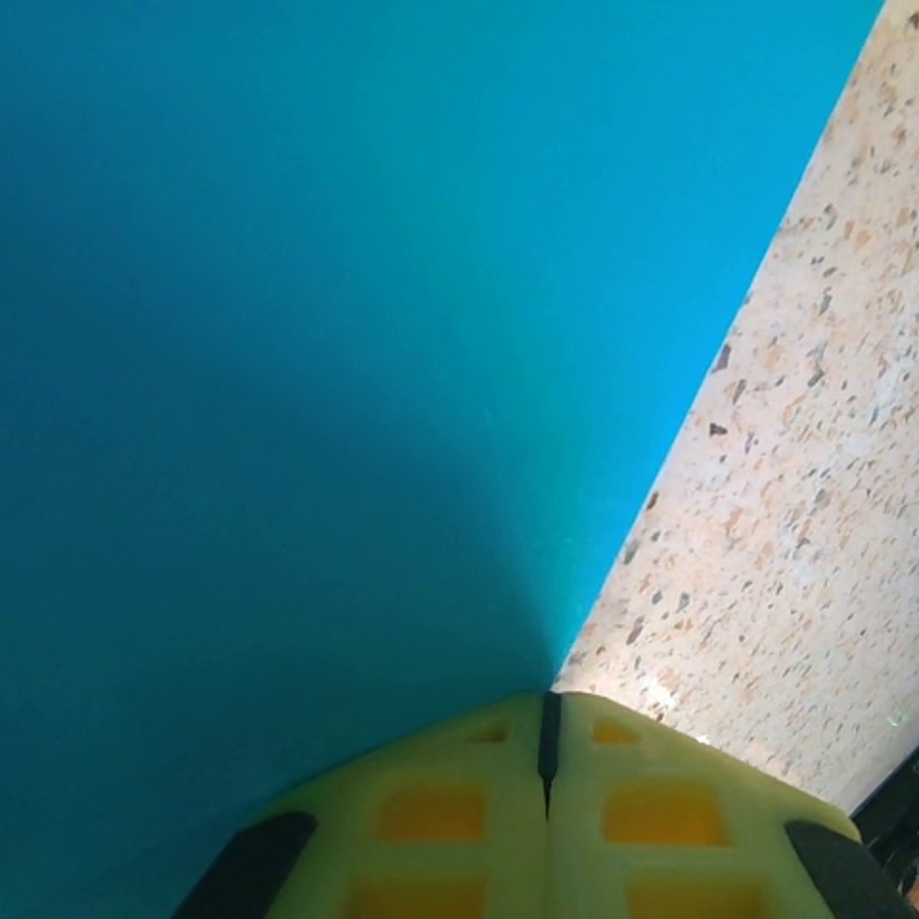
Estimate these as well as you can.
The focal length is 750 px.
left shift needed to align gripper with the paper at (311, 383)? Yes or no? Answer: yes
